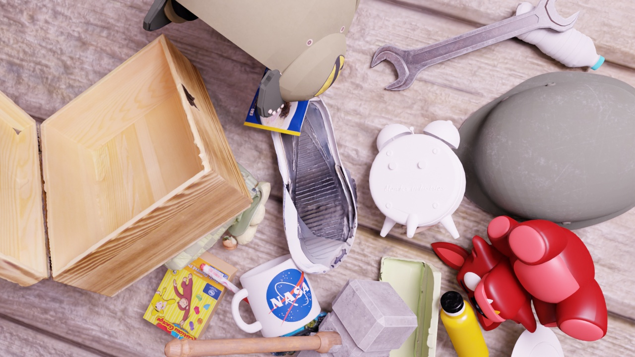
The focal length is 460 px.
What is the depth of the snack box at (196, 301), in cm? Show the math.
Opposite edges: (212, 253), (169, 334)
Actual span ≈ 14.0 cm
Span in pixels = √((212 − 169)² + (334 − 253)²) = 92 px
Distance = focal length × actual span / span in pixels = 460 × 14.0 / 92 = 70.0 cm
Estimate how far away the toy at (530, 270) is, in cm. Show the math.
Opposite edges: (433, 250), (594, 268)
Actual span ≈ 21.0 cm
Span in pixels = √((594 − 433)² + (268 − 250)²) = 162 px
Distance = focal length × actual span / span in pixels = 460 × 21.0 / 162 = 59.6 cm
